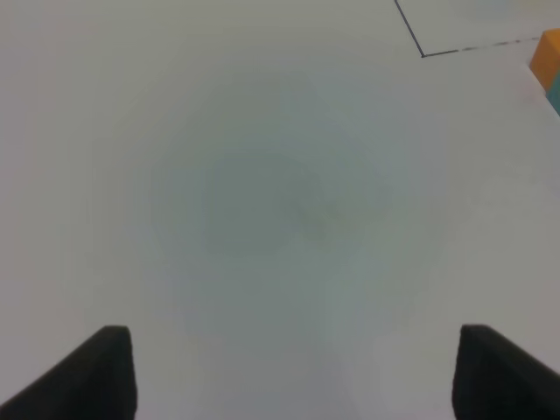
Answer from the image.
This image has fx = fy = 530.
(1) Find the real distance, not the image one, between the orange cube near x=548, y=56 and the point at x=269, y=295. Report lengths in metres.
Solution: roughly 0.319m
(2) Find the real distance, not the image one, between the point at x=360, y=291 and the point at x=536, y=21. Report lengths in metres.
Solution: roughly 0.345m
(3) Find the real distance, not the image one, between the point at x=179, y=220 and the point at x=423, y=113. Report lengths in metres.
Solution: roughly 0.229m
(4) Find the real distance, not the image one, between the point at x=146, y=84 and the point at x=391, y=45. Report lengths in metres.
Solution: roughly 0.238m
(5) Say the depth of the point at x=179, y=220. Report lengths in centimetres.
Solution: 41.5cm or so.
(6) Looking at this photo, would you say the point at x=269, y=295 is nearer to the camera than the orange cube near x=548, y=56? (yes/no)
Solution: Yes
